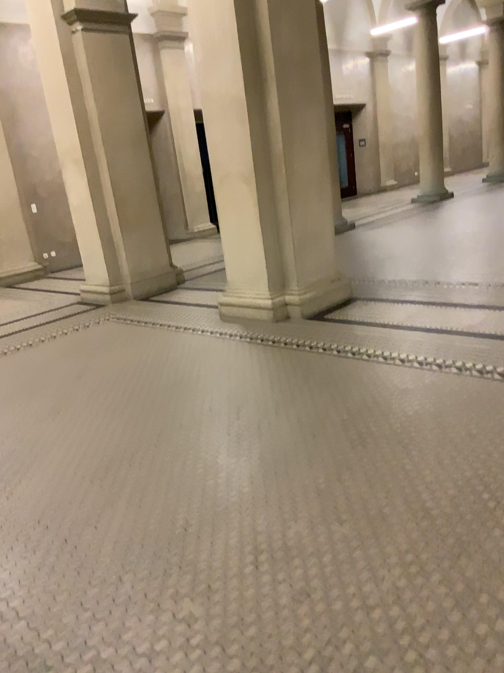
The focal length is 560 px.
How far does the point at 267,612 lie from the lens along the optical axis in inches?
69.4

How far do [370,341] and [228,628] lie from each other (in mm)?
2736

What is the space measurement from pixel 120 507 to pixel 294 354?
200cm

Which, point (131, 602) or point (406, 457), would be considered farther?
point (406, 457)

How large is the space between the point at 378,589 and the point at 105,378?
9.16ft

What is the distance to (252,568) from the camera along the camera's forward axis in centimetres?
197

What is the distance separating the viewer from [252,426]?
3.06 m

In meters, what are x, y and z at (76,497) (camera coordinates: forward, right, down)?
(2.59, -0.81, 0.78)

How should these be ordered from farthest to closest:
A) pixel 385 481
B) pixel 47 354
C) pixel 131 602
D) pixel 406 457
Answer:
1. pixel 47 354
2. pixel 406 457
3. pixel 385 481
4. pixel 131 602

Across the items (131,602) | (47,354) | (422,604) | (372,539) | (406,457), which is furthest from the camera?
(47,354)

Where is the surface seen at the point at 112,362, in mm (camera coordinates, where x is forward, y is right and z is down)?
(4445, -1102, 269)

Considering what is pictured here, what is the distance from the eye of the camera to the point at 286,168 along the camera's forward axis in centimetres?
488

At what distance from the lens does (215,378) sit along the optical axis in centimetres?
383

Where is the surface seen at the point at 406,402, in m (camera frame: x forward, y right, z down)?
(3.08, 0.87, 0.40)

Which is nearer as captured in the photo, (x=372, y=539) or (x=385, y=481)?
(x=372, y=539)

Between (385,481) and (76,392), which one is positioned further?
(76,392)

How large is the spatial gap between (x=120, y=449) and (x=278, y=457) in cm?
89

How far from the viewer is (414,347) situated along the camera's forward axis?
3900 mm

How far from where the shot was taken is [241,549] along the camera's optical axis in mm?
2070

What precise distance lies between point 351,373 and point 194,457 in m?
1.31

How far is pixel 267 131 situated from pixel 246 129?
18 centimetres

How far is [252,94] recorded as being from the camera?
15.5 ft

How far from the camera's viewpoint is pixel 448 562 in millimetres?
1881
